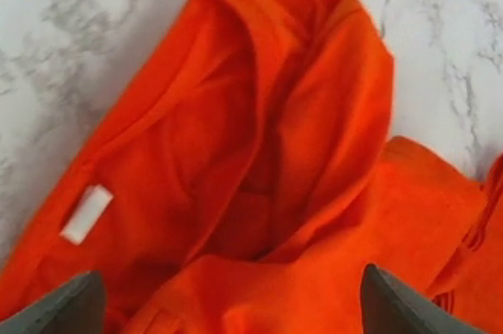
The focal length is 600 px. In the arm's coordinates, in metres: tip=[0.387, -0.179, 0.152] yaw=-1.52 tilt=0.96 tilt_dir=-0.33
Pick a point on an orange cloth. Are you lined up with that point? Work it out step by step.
Orange cloth: pixel (246, 160)
Spot straight below the gripper: (94, 250)
Gap right in the picture ≈ 0.066 m
Gap up in the picture ≈ 0.041 m
Picture right, in the arm's axes = (cos(yaw), sin(yaw)) = (cos(-1.52), sin(-1.52)) = (0.051, -0.999)
Picture up, in the arm's axes = (-sin(yaw), cos(yaw)) = (0.999, 0.051)
Move = gap right × picture right + gap up × picture up = 0.066 × (0.051, -0.999) + 0.041 × (0.999, 0.051) = (0.044, -0.064) m
Goal = tip + move = (0.387, -0.179) + (0.044, -0.064) = (0.431, -0.243) m
Distance to move = √(0.044² + (-0.064)²) = 0.078 m
Lined up (within 0.02 m)? 0.078 ≥ 0.02, so no
